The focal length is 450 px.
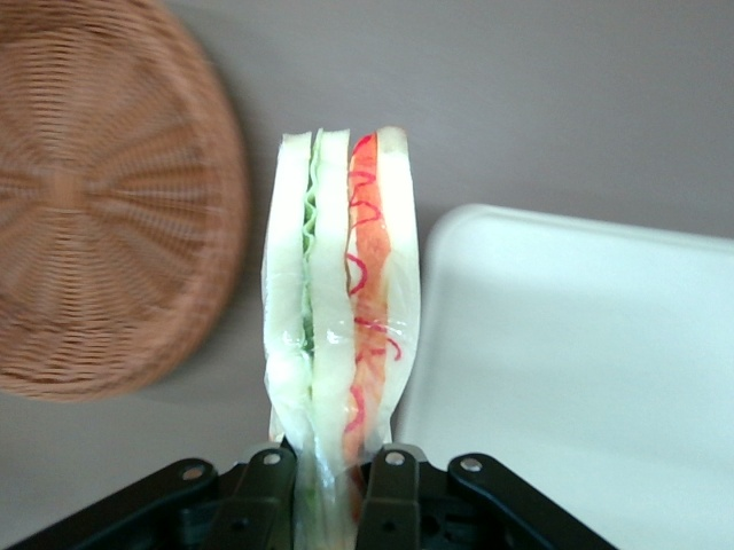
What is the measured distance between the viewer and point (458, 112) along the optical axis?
29.5 cm

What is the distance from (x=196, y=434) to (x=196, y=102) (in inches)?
10.03

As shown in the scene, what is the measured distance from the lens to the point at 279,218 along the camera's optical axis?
5.47 inches

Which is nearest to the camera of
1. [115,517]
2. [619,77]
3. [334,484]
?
[115,517]

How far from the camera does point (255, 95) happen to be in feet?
1.002

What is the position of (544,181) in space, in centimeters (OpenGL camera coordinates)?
(11.7, 6.7, -29.8)

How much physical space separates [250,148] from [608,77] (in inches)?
9.49

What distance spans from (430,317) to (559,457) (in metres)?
0.146

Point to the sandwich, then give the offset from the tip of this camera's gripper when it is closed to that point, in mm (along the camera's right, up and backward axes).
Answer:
(343,298), offset (5, 47, 38)

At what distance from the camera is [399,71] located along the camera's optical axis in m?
0.294

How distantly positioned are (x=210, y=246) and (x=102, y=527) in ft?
0.745

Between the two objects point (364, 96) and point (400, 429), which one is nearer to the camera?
point (364, 96)

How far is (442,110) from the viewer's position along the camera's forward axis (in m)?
0.296

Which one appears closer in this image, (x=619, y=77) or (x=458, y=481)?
(x=458, y=481)

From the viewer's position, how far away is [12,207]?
12.94 inches

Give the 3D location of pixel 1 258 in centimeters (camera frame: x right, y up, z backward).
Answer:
(-28.1, 1.7, -33.8)

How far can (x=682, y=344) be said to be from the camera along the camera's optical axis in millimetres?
307

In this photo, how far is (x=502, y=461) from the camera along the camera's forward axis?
338 millimetres
